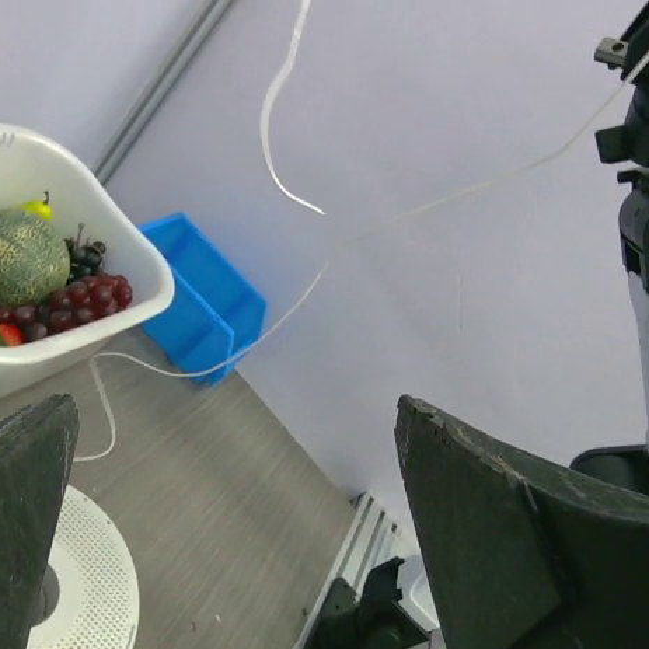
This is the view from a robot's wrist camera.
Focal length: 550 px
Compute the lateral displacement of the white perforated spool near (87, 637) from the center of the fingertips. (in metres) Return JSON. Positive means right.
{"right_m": -0.121}

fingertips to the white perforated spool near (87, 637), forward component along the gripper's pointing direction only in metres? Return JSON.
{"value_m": 0.013}

